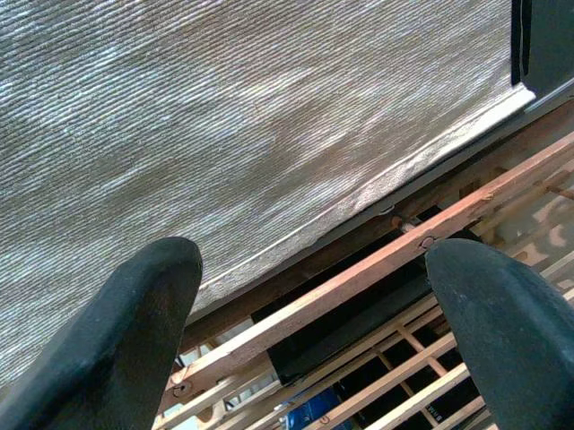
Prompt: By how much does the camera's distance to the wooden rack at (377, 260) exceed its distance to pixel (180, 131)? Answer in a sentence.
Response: The wooden rack at (377, 260) is 3.1 inches farther back.

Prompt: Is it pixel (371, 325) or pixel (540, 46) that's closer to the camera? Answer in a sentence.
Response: It's pixel (540, 46).

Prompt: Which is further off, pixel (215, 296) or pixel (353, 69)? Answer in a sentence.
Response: Pixel (215, 296) is further.

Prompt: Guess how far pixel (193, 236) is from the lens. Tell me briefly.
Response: Roughly 7.4 inches.

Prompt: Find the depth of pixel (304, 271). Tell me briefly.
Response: Around 9.6 inches.

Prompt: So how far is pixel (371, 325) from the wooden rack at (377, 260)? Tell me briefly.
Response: ~8.9 inches

